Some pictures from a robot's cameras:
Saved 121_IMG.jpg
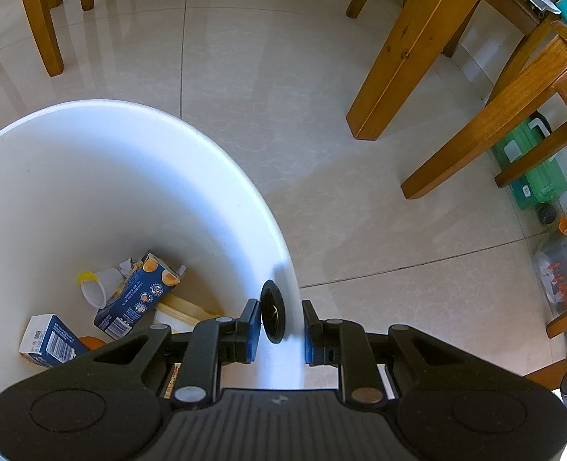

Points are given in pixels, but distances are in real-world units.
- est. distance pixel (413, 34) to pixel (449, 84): 59.6 cm
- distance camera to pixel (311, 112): 54.2 cm
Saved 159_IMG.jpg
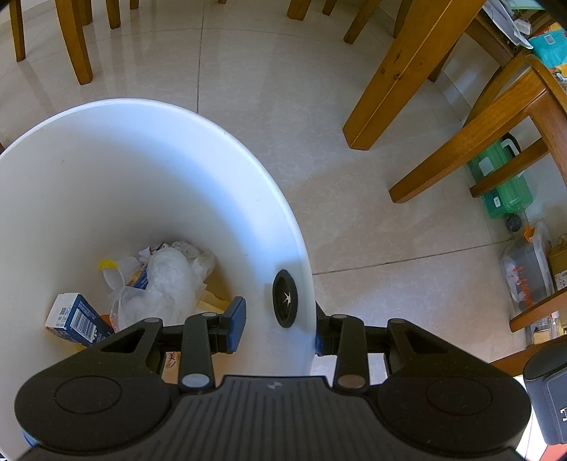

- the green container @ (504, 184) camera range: 55.2 cm
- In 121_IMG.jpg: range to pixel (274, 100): 53.4 cm
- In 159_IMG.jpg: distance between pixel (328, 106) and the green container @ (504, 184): 55.5 cm
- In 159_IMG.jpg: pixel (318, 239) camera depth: 43.6 cm
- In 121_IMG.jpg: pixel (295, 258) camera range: 41.9 cm
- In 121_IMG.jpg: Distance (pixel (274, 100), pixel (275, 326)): 50.7 cm
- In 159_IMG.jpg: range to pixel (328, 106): 57.0 cm
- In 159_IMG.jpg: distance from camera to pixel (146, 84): 46.6 cm
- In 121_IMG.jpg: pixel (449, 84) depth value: 76.7 cm
